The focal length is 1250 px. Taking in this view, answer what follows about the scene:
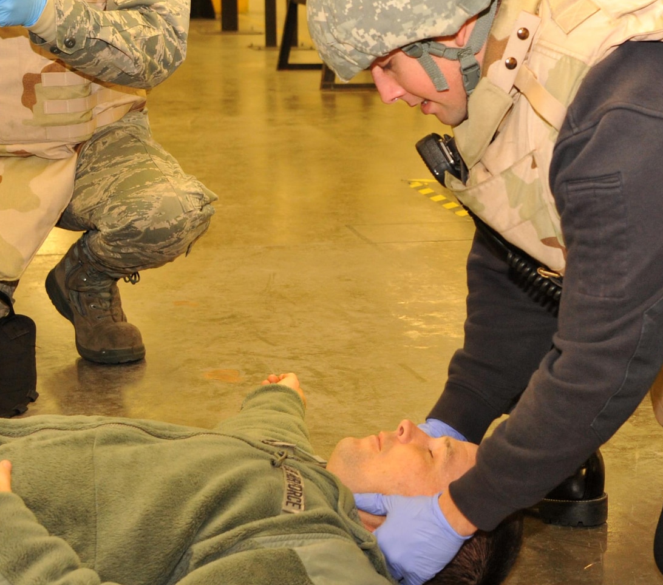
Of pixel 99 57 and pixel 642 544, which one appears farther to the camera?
pixel 99 57

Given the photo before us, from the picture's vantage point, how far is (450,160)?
1862mm

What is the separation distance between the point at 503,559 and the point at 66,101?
162 centimetres

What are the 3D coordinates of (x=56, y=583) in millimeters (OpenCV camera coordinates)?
(-334, 354, 1576)

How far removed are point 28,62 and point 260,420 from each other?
1257mm

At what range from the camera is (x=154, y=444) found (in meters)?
1.87

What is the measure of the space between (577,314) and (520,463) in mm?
230

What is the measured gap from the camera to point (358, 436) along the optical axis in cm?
263

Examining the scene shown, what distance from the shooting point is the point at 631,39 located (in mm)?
1618

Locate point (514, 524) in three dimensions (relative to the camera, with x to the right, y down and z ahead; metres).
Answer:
(0.29, 0.36, 1.94)

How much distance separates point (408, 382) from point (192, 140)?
3678mm

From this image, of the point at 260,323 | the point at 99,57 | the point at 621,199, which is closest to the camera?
the point at 621,199

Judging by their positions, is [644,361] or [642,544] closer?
[644,361]

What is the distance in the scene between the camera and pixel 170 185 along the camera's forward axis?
304 centimetres

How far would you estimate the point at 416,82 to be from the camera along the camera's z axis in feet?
5.64

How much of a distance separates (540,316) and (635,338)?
0.67 m

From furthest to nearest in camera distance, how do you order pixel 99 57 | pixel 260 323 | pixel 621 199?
pixel 260 323
pixel 99 57
pixel 621 199

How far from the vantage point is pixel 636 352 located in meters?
1.58

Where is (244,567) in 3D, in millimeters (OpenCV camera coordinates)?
(-115, 365, 1700)

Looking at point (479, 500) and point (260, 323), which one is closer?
point (479, 500)

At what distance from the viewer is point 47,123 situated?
2.98 meters

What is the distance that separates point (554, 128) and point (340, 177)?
3814 mm

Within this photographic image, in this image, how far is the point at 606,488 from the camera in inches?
96.6
